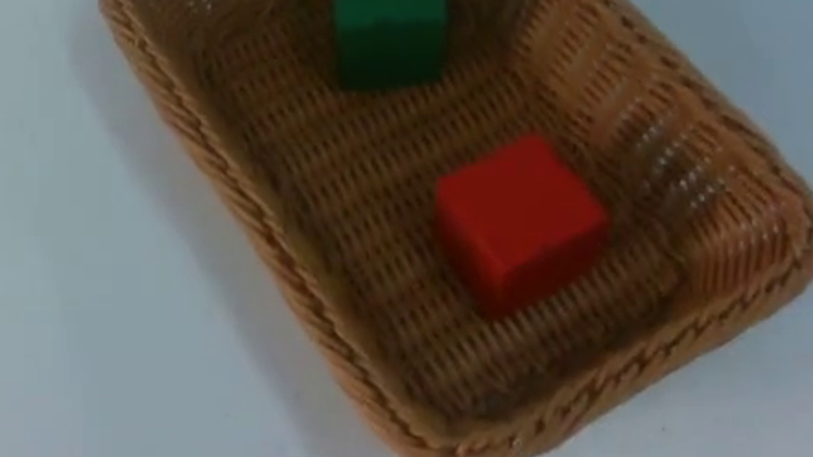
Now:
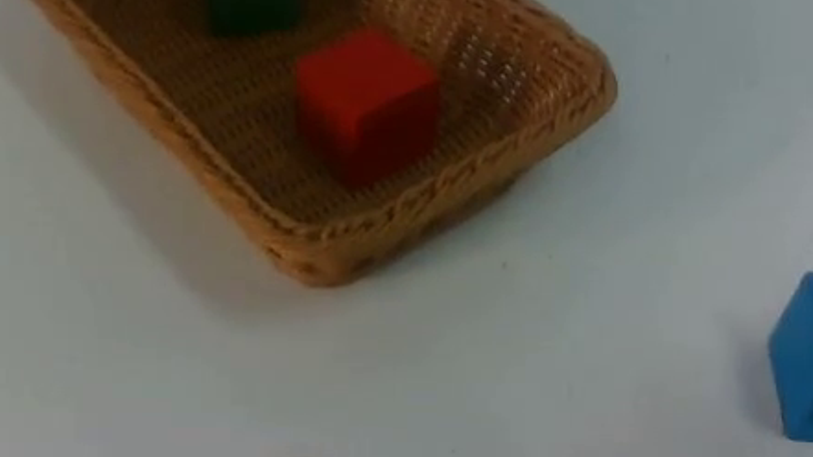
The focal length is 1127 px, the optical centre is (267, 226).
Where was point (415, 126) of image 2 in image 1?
[573, 259]
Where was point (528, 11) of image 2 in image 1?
[724, 121]
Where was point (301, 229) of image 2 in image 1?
[435, 441]
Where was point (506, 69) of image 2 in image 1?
[688, 176]
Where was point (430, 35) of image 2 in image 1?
[597, 112]
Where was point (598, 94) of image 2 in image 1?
[803, 259]
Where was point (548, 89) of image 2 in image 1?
[739, 219]
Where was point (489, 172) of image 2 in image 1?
[661, 366]
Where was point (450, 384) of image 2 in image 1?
out of view
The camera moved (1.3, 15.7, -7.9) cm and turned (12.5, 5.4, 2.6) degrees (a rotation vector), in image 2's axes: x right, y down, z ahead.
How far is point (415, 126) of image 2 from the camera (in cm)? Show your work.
Same point in image 1: (573, 259)
Lens distortion: small
Without the rotation = (573, 259) rotated by (-12.5, -5.4, -2.6) degrees = (475, 496)
Disparity in y = 496 − 126 = 370 px
Pixels from centre = 496 − 226 = 270 px
Depth = (focal length × move down − pixels from centre × move ahead) ÷ disparity = (1127 × 15.7 − 270 × (-7.9)) ÷ 370 = (17693.9 − (-2133)) ÷ 370 = 19826.9 ÷ 370 = 53.6 cm
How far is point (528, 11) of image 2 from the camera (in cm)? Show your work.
Same point in image 1: (724, 121)
Lens distortion: small
Without the rotation = (724, 121) rotated by (-12.5, -5.4, -2.6) degrees = (605, 350)
Disparity in y = 350 − 11 = 339 px
Pixels from centre = 350 − 226 = 124 px
Depth = (focal length × move down − pixels from centre × move ahead) ÷ disparity = (1127 × 15.7 − 124 × (-7.9)) ÷ 339 = (17693.9 − (-979.6)) ÷ 339 = 18673.5 ÷ 339 = 55.1 cm
